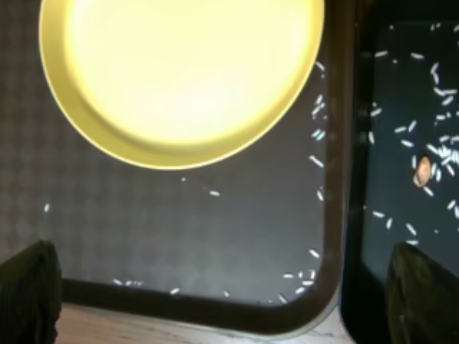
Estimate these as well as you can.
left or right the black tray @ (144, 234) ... Left.
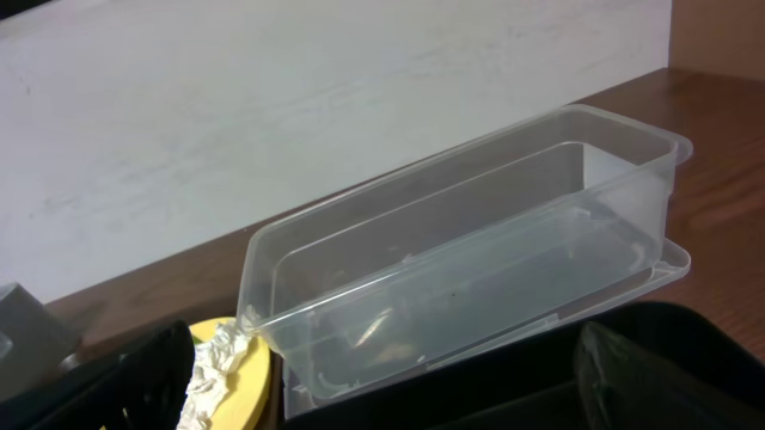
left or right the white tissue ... Left.
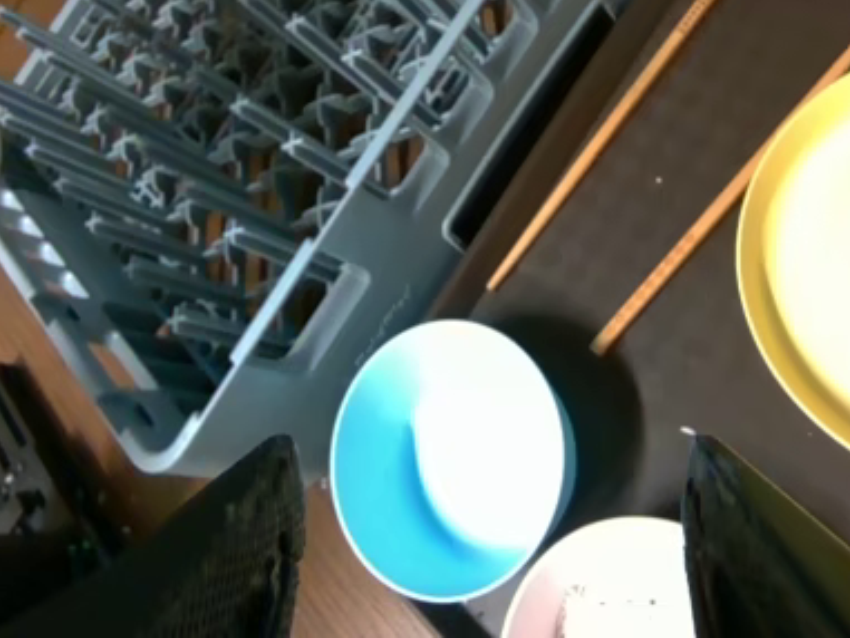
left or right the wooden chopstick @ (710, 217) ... Right.
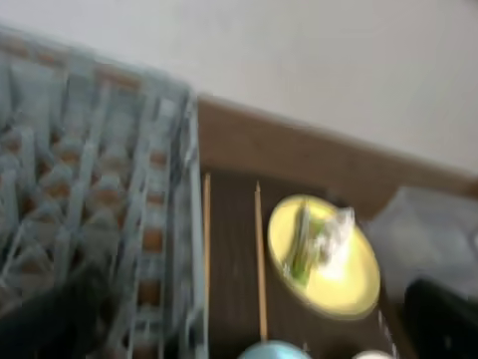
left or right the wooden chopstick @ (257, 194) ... Right.
